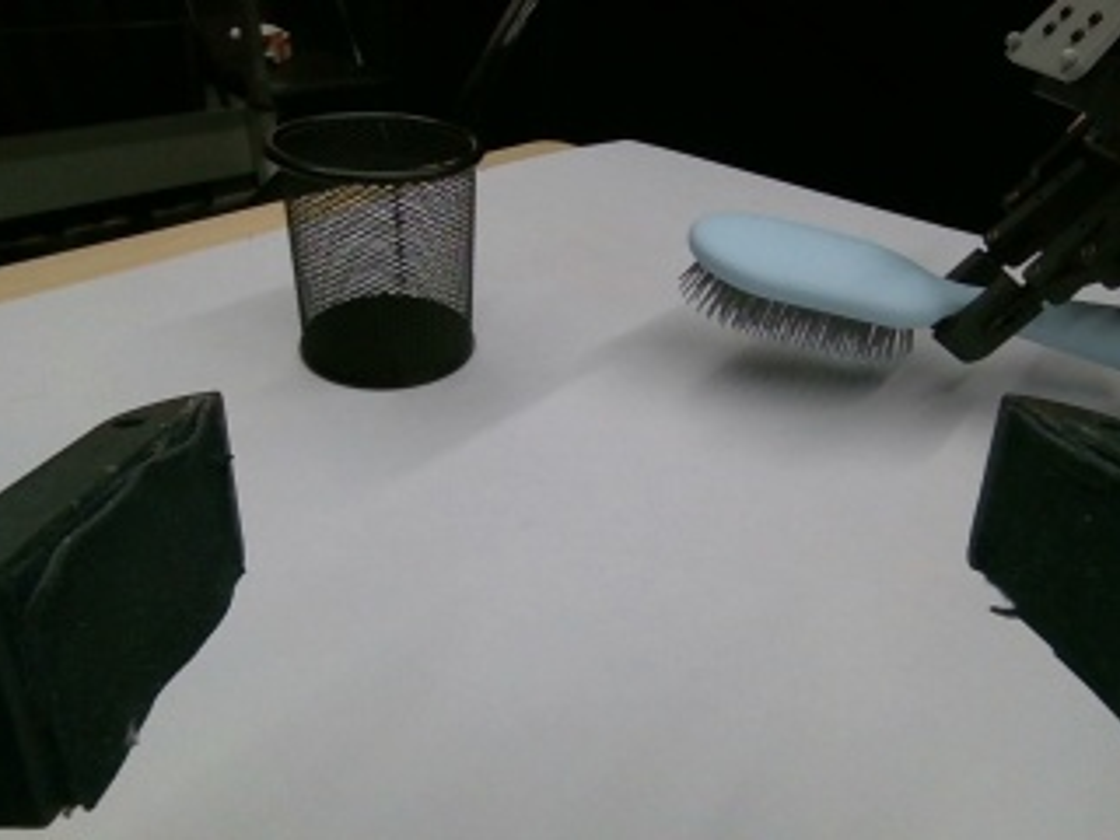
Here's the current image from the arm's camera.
The cup: how wide in cm?
Answer:
around 7.4 cm
Which is the more distant of the white table sheet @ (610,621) and the cup?
Answer:
the cup
What does the cup measure lengthwise in cm?
Answer:
around 12.6 cm
How far from the camera would you say the brush is in cm?
Answer:
around 32.6 cm
